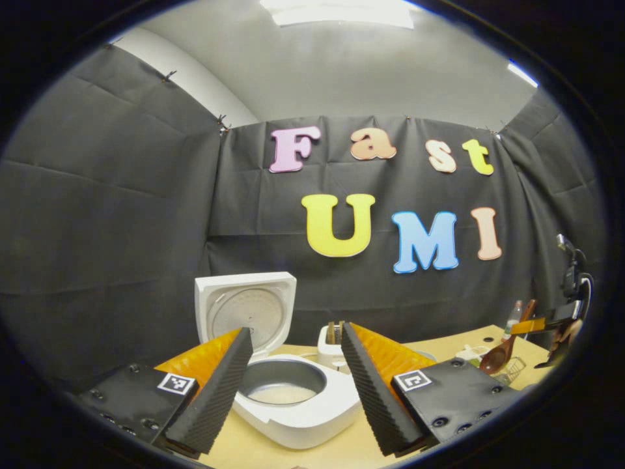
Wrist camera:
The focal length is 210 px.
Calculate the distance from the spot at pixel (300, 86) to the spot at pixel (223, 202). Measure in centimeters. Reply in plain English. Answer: Straight-line distance, the spot at pixel (300, 86) to the spot at pixel (223, 202): 234.8 centimeters.
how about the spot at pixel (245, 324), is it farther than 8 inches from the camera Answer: Yes.
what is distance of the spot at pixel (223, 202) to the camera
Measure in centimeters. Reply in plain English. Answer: The camera sees the spot at pixel (223, 202) at a depth of 110.9 centimeters.
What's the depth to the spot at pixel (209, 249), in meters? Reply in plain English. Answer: From the viewpoint of this photo, the spot at pixel (209, 249) is 1.064 meters away.
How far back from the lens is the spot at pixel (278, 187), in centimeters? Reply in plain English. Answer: The spot at pixel (278, 187) is at a depth of 107.6 centimeters.
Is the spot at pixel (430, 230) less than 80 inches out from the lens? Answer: Yes.
